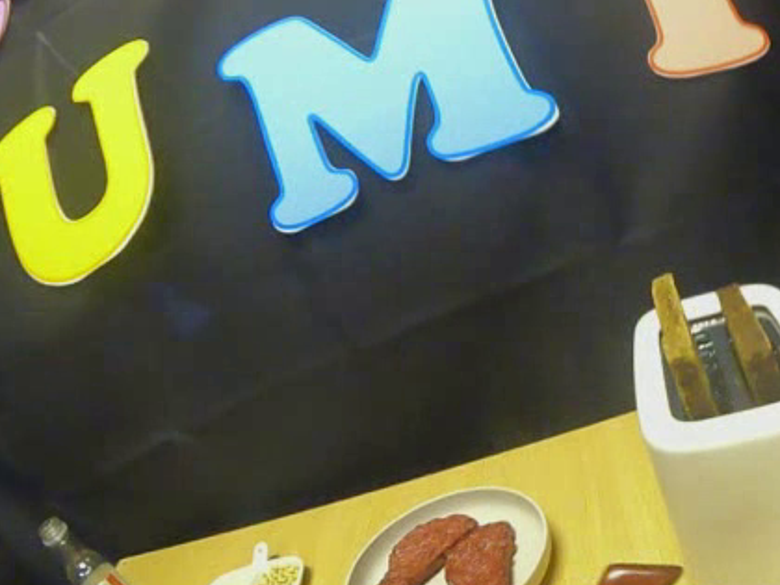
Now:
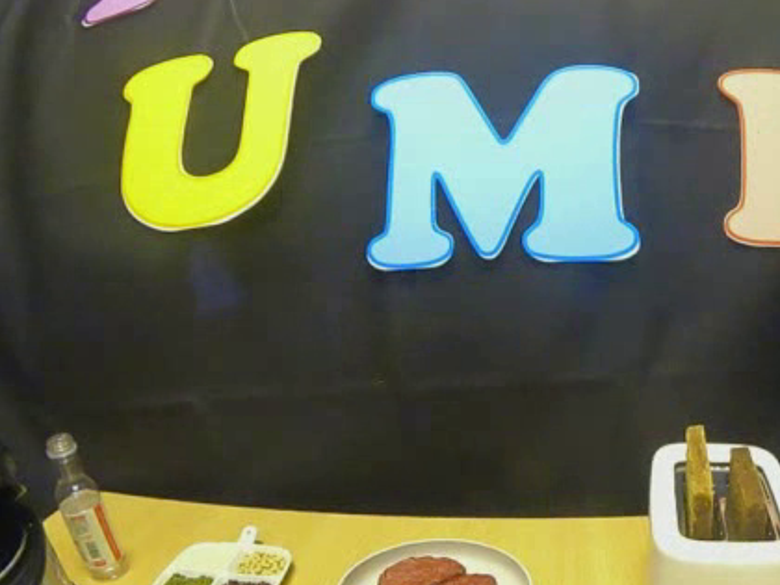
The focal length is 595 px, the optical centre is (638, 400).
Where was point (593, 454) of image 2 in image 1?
[590, 348]
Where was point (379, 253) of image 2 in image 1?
[285, 217]
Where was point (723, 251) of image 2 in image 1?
[658, 91]
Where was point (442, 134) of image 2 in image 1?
[304, 76]
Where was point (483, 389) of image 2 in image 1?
[448, 317]
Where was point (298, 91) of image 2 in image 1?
[143, 98]
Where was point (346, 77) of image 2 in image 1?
[187, 66]
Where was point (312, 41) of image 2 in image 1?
[140, 48]
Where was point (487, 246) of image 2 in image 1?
[392, 166]
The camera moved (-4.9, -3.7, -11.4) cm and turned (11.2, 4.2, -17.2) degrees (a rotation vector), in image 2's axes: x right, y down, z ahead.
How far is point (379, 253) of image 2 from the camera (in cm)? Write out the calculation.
Match in image 1: (285, 217)
Lens distortion: too large to triangulate
Depth ~ 75.0 cm
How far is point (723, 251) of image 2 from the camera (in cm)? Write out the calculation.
Match in image 1: (658, 91)
Lens distortion: too large to triangulate
Depth ~ 87.0 cm
